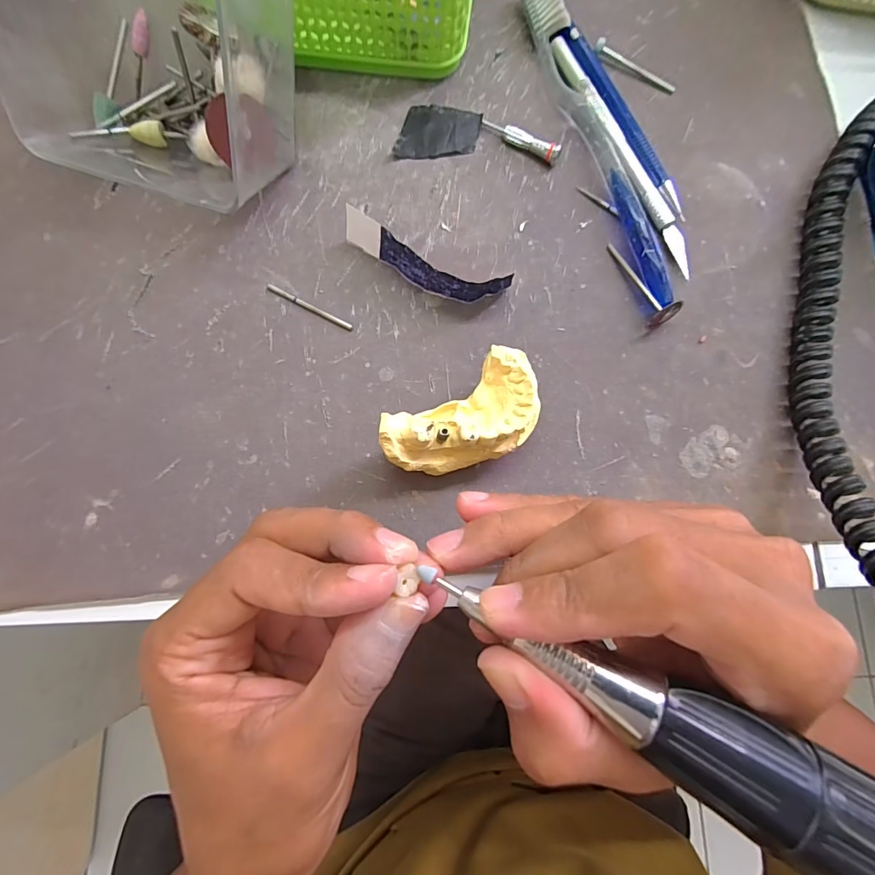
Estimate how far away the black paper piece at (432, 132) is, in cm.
21.6
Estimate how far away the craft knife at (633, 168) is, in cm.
21.3
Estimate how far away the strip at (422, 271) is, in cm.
19.7
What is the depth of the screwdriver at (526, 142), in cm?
21.5
